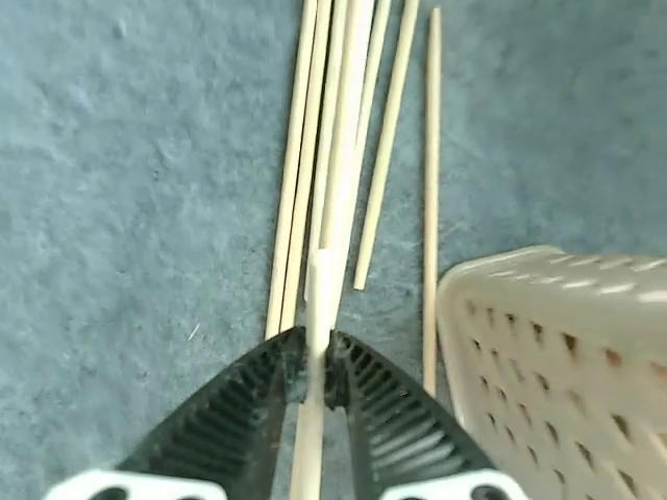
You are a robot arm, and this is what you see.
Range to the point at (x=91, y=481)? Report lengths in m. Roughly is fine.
Approximately 0.07 metres.
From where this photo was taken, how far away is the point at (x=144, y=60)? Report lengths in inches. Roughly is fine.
Approximately 7 inches.
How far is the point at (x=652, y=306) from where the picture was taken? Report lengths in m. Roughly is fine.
Approximately 0.11 metres.
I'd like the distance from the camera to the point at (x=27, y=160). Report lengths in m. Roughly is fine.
Approximately 0.18 metres.
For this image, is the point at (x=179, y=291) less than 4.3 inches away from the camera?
No.
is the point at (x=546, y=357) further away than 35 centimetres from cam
No.
